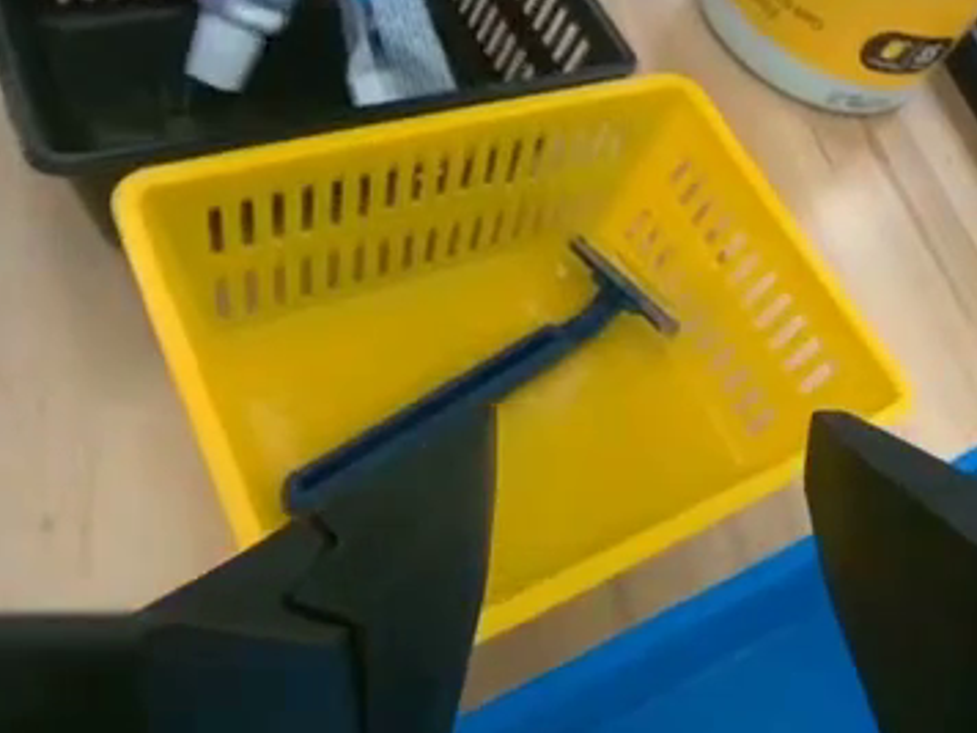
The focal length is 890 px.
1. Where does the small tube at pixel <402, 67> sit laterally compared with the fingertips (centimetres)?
6.6 centimetres to the left.
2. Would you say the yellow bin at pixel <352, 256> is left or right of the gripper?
Left.
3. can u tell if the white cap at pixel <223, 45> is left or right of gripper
Left.
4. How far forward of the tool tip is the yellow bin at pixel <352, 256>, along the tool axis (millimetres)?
124 millimetres.
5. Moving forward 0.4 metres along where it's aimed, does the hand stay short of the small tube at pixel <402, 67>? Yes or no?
No.
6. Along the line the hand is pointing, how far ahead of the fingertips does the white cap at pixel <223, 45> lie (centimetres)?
16.8 centimetres.
